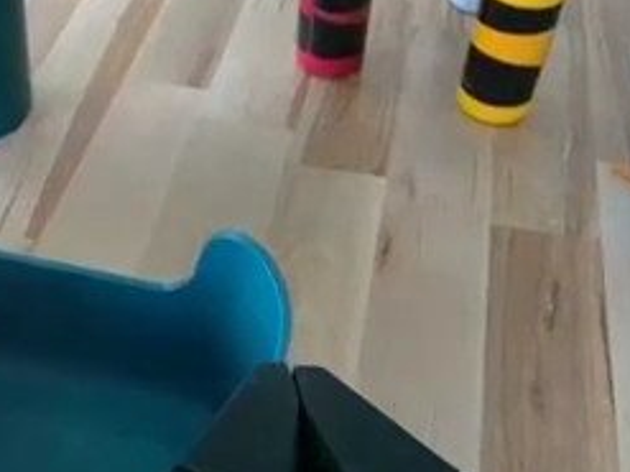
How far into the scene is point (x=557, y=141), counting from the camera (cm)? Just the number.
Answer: 38.8
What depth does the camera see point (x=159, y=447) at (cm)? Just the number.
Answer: 26.5
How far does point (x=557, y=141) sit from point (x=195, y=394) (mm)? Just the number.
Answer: 211
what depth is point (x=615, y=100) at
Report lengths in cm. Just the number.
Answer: 41.0
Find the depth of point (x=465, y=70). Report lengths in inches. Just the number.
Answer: 15.5
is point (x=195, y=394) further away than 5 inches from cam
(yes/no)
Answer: yes
